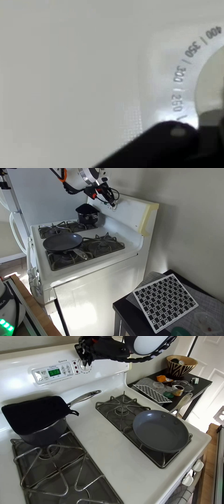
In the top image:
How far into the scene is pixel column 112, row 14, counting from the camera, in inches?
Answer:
I'd estimate 8.2 in.
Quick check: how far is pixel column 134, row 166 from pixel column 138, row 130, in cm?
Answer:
The distance is about 8.5 cm.
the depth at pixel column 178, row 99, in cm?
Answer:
Around 19.0 cm.
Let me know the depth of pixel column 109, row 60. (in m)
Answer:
It's 0.202 m away.
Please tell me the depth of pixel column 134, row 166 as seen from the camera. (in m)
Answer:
Roughly 0.106 m from the viewpoint.
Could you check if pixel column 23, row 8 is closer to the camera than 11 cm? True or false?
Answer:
false
